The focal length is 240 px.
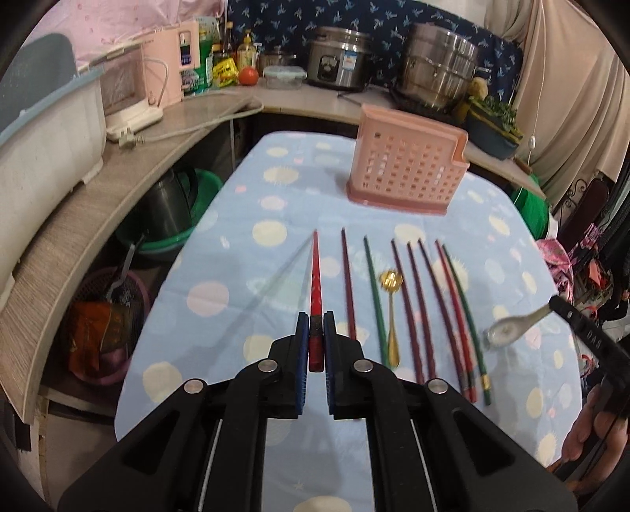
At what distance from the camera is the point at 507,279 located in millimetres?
307

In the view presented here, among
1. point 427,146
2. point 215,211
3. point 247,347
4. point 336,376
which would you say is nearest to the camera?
point 336,376

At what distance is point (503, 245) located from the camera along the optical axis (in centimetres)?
36.0

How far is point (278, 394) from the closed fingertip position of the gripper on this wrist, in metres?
0.07

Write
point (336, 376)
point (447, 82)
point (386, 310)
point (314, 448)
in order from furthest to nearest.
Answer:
1. point (447, 82)
2. point (386, 310)
3. point (314, 448)
4. point (336, 376)

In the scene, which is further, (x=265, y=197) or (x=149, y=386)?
(x=265, y=197)

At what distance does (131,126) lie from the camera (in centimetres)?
34.0

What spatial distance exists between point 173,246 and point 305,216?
343 mm

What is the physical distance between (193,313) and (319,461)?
0.638ft

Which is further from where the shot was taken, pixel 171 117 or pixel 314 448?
pixel 171 117

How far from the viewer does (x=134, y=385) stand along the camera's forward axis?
16.7cm

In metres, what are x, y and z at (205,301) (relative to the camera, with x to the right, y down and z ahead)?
(-0.121, 0.050, 0.242)

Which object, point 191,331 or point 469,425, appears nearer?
point 469,425

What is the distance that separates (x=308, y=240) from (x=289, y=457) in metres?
0.25

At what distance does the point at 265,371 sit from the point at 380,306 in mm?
213

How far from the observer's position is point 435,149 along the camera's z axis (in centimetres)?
29.1

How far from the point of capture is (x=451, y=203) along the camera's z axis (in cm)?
42.0

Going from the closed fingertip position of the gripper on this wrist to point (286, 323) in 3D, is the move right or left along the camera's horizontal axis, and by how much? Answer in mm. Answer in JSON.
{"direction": "left", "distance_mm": 30}

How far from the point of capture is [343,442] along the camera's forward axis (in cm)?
16.8

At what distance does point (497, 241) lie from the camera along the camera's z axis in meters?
0.36

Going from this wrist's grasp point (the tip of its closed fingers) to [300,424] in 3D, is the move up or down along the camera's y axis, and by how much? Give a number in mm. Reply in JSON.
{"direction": "down", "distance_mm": 115}

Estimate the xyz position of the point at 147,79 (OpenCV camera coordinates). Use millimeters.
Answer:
(-421, -441, 372)

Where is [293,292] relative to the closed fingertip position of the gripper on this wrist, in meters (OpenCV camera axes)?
(-0.025, 0.006, 0.133)

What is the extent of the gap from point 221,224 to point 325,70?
29.08 inches

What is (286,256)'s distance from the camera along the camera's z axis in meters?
0.29

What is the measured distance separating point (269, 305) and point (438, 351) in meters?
0.20

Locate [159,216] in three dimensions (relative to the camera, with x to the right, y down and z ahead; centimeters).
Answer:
(-37.6, -9.4, 48.9)
